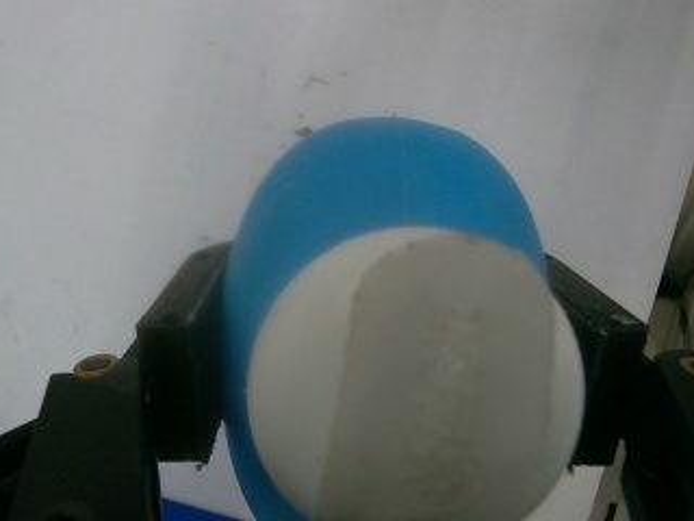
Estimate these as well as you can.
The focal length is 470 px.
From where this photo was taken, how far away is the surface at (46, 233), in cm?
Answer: 30.1 centimeters
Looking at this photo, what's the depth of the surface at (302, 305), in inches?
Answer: 2.5 inches
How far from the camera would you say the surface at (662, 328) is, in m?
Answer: 0.434 meters
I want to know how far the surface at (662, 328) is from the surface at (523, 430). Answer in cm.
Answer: 45.2 centimeters
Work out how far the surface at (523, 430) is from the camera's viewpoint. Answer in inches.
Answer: 2.6 inches
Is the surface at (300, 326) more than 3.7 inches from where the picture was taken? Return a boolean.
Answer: False
